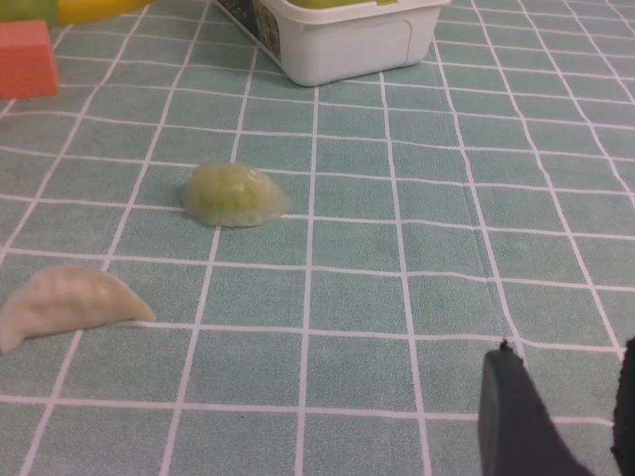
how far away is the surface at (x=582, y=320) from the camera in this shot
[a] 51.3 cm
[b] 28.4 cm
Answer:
b
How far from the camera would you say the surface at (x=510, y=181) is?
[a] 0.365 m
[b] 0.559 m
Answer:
a
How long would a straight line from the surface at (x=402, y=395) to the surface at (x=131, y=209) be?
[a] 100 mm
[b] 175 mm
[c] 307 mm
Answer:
b
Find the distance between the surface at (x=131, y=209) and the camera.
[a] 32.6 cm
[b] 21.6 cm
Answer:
a
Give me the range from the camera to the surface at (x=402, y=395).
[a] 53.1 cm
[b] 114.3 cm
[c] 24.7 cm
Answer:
c
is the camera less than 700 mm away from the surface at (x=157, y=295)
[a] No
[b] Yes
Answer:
b
